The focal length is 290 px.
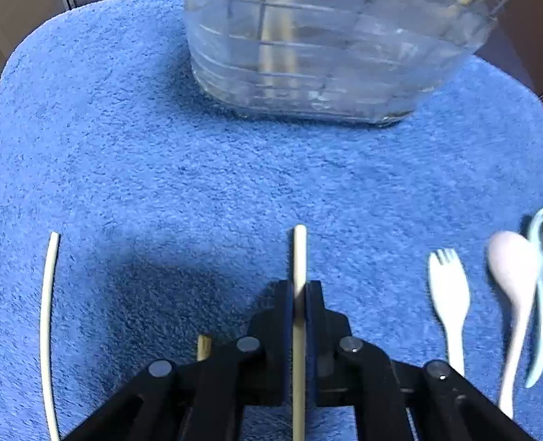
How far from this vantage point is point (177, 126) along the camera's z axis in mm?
140

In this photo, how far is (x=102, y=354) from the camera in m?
0.108

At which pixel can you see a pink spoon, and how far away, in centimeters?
(514, 273), 13.0 centimeters

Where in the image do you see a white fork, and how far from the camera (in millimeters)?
(449,300), 131 millimeters

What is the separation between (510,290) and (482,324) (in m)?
0.029

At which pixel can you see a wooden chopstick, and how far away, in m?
(300, 254), 0.128 m

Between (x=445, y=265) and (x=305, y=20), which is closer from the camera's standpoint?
(x=305, y=20)

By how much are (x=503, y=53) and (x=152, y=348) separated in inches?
15.27

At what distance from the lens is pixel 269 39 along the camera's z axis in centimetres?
9.3

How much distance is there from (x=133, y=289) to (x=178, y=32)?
164 millimetres

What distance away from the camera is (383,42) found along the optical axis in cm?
8.9

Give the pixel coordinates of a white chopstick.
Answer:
[46,319]

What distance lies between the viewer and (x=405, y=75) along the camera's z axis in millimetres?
108

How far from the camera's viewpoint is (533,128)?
192mm

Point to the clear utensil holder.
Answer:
(327, 49)

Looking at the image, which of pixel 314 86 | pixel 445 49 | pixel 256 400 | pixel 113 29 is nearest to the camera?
pixel 256 400

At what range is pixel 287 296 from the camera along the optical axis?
0.108m

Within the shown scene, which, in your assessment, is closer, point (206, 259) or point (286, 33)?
point (286, 33)

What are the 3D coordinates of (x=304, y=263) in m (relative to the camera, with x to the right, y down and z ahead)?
(0.015, 0.020, 0.128)

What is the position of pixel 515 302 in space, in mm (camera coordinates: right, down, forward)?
(155, 55, 127)

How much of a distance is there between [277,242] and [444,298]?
9.7 cm

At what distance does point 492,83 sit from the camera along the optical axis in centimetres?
19.3
